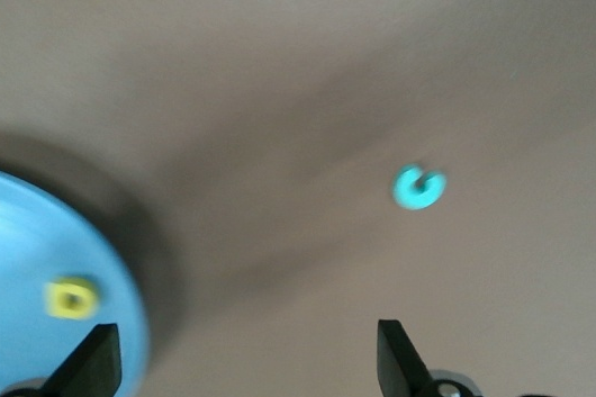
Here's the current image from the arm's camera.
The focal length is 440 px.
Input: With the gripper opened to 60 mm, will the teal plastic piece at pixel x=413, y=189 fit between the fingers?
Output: Yes.
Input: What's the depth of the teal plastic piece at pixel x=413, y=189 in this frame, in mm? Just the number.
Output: 242
